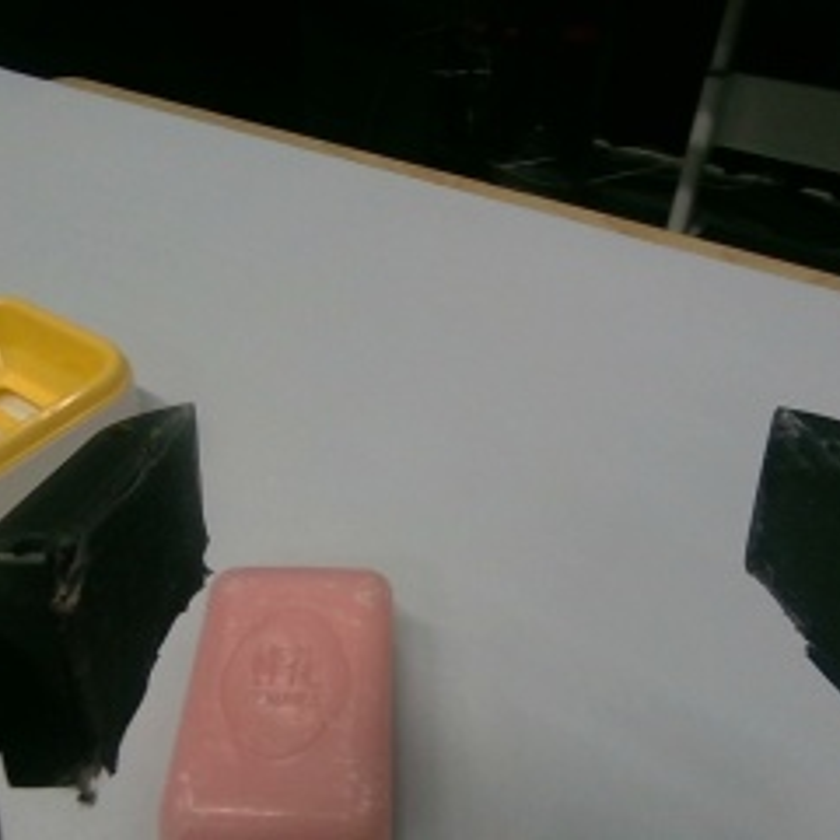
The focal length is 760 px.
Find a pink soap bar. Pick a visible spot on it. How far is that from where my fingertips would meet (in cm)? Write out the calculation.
Where the fingertips would meet: at (461, 463), depth: about 11.2 cm
Pink soap bar: at (281, 701), depth: about 18.6 cm
Ahead = object depth - fingertip depth = 18.6 - 11.2 = 7.4 cm
Right of the fingertips: about -3.8 cm
Down from the fingertips: about 6.3 cm
Straight-line distance = sqrt(ahead^2 + right^2 + down^2) = sqrt(7.4^2 + (-3.8)^2 + 6.3^2) = 10.4 cm
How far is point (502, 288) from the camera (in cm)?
39.9
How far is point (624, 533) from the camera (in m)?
0.270
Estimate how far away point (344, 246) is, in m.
0.431
